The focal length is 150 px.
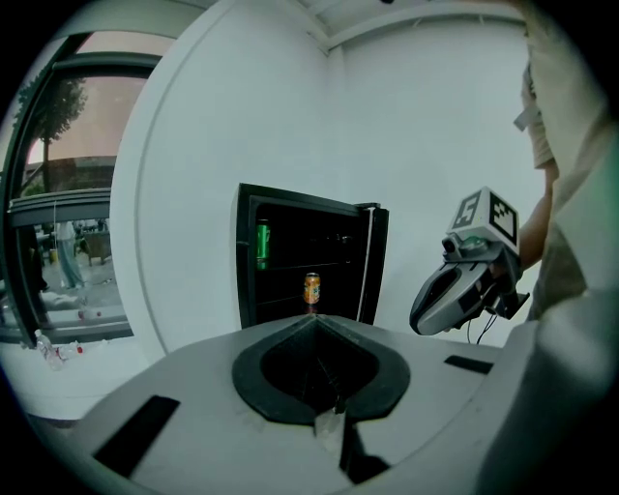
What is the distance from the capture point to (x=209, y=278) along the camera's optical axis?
48.5cm

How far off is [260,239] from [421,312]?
0.384 meters

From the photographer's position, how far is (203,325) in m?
0.476

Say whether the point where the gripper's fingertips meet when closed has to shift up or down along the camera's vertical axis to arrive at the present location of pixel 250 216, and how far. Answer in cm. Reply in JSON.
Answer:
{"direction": "up", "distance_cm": 11.0}

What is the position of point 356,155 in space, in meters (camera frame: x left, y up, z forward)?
(-0.267, 0.562, 0.783)

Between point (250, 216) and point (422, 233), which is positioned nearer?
point (250, 216)

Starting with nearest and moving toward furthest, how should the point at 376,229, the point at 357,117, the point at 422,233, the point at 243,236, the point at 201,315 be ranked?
the point at 243,236 < the point at 376,229 < the point at 201,315 < the point at 422,233 < the point at 357,117

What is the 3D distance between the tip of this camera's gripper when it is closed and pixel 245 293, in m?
0.208

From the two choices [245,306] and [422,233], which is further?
[422,233]

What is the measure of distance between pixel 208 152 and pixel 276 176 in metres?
0.294

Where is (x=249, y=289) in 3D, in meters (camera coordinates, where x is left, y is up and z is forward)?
(0.122, -0.082, 0.263)

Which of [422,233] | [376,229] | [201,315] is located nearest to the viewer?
[376,229]

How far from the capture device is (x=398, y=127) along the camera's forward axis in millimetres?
604

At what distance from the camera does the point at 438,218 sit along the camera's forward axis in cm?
54.8

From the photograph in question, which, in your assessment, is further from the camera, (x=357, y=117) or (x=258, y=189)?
(x=357, y=117)

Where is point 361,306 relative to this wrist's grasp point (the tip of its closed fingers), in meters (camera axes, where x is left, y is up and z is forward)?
(-0.155, -0.148, 0.346)

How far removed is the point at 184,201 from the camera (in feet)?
1.284

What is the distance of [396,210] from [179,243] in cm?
94.3

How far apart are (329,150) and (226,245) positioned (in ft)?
2.505

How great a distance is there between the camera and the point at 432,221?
566mm

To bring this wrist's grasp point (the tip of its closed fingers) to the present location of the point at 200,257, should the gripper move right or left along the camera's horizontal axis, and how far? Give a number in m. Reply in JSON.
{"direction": "left", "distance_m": 0.416}

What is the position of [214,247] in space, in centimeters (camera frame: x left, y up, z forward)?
(36.7, 0.0, 48.6)

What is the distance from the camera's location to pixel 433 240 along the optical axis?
56.9 centimetres

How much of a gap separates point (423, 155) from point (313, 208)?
2.334 feet

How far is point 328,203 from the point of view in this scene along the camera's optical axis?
1.105 feet

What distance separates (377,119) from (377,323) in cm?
122.1

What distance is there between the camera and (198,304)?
0.462m
